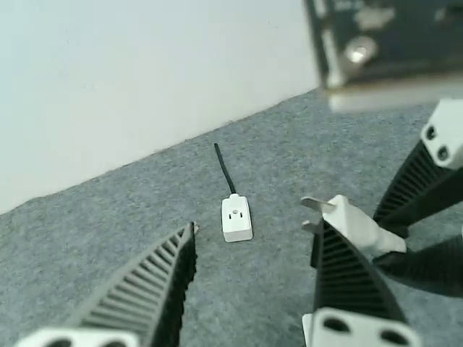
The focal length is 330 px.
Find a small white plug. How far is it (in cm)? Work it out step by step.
Pixel: (236, 228)
Edge pixels: (222, 219), (249, 215)
Apparent span = sqrt((249 - 222)**2 + (219 - 215)**2) = 27 px
Real span ~ 2.9 cm
Distance from the camera = focal length * real span / apparent span = 330 * 2.9 / 27 = 35.4 cm
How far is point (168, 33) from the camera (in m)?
0.42
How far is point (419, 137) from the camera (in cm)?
42.0
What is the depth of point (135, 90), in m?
0.44
